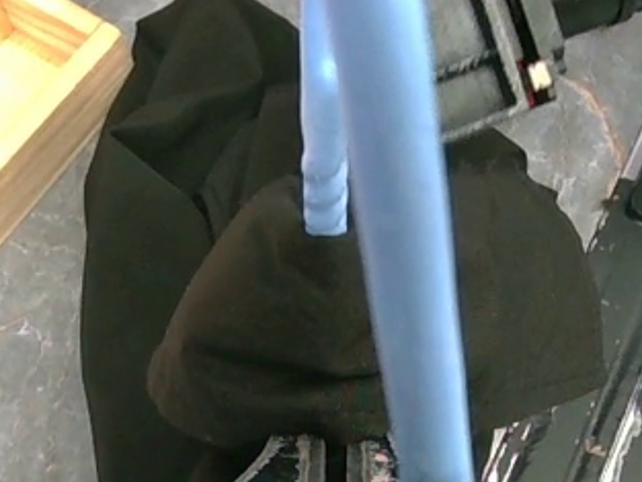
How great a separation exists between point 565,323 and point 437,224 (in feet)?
0.317

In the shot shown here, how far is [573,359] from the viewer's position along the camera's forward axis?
0.518ft

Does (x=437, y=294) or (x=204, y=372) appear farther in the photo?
(x=204, y=372)

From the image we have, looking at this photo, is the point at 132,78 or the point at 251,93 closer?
the point at 251,93

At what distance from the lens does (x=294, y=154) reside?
17.47 inches

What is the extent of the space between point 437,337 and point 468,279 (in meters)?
0.070

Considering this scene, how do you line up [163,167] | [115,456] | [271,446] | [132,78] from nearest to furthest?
1. [271,446]
2. [115,456]
3. [163,167]
4. [132,78]

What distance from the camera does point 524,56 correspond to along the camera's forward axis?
302 mm

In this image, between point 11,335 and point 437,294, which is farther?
point 11,335

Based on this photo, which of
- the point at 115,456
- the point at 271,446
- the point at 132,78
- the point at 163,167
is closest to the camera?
the point at 271,446

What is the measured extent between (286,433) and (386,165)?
6.1 cm

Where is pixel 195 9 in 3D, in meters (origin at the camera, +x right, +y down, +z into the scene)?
(-0.080, -0.148, 0.529)

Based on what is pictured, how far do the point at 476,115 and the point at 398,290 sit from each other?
23.8cm

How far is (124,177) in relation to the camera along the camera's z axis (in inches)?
16.23

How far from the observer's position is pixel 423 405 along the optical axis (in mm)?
75

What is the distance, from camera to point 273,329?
0.124m

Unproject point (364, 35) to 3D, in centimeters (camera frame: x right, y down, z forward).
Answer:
(0.3, -1.6, 6.4)

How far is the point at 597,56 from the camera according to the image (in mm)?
577

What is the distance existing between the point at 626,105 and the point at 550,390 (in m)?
0.455

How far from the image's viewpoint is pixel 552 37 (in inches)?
11.77

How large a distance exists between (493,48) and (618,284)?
25.9cm

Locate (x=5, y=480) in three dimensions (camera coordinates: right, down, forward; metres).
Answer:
(-0.176, 0.134, 0.443)

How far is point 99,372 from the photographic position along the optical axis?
1.293 ft
